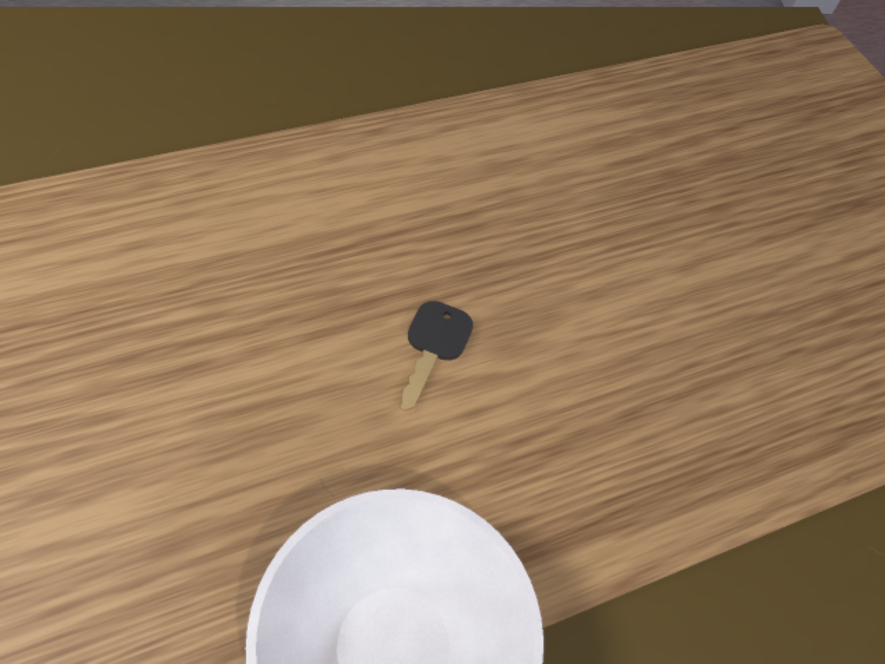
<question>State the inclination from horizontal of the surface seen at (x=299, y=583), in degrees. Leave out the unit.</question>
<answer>52</answer>
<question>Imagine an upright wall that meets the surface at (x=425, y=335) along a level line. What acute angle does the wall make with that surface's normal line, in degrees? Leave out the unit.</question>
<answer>0</answer>
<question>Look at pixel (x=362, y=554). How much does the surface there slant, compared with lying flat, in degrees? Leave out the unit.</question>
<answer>51</answer>
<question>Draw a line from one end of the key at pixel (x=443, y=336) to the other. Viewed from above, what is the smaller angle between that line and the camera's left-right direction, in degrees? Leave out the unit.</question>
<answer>68</answer>
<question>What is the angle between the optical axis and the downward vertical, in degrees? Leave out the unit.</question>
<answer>31</answer>
